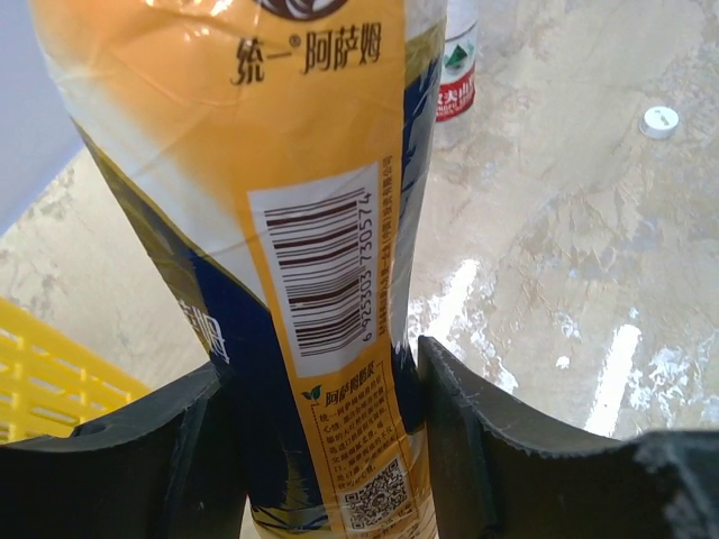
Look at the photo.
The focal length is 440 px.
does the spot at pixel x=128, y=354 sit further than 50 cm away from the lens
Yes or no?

No.

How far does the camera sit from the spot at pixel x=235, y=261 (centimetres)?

6.4 cm.

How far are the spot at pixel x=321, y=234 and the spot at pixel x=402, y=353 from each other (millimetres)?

46 mm.

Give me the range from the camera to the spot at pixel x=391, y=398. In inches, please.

3.6 in.

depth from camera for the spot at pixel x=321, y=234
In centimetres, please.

6.3 cm.

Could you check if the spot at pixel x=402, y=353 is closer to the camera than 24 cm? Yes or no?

Yes.

